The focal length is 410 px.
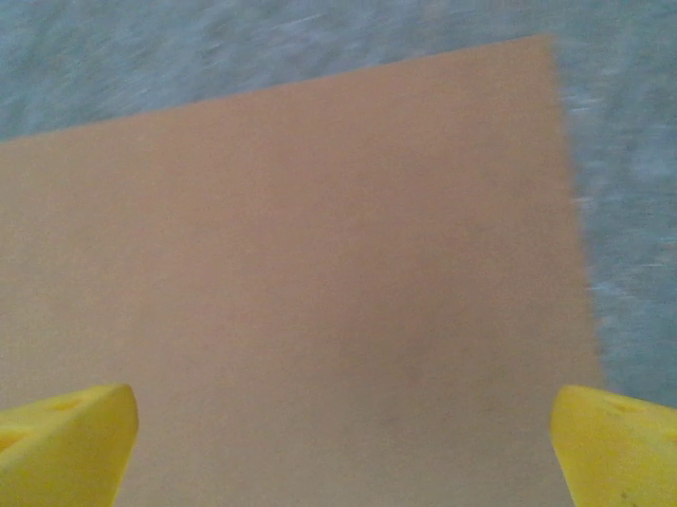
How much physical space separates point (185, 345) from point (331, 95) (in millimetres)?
135

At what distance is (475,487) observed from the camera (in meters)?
0.17

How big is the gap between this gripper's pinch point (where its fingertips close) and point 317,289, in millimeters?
93

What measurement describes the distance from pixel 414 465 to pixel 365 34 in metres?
0.19

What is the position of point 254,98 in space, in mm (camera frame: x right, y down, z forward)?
(-42, -73, 198)

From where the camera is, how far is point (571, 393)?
8.7 centimetres

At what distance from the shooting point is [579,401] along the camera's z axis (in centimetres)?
8.4

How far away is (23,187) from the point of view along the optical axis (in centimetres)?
21.8

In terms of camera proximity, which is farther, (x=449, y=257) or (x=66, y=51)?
(x=66, y=51)

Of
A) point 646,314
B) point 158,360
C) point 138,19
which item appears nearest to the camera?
point 646,314

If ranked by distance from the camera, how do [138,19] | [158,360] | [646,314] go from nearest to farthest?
1. [646,314]
2. [158,360]
3. [138,19]

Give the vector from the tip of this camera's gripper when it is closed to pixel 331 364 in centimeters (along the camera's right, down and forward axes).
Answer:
(-0.5, 1.5, 8.7)

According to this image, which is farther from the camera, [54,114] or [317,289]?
[54,114]

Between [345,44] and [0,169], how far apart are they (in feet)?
0.64

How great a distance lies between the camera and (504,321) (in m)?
0.17

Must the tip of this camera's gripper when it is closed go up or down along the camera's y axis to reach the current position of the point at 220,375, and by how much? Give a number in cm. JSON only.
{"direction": "down", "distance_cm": 2.2}

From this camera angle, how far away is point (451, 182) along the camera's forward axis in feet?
0.58

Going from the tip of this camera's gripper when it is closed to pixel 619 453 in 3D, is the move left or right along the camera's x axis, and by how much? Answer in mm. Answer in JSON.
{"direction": "right", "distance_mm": 49}

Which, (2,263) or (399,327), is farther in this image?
(2,263)

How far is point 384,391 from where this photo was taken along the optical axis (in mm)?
176

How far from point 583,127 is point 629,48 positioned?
3.8 cm

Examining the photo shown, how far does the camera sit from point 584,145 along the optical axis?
0.558 ft

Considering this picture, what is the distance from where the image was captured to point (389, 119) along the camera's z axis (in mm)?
185

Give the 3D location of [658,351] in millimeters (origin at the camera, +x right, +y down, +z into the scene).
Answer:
(123, 39, 160)

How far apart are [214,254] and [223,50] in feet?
0.34

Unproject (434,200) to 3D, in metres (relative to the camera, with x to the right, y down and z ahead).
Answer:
(0.039, -0.022, 0.178)

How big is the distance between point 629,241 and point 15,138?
1.001ft
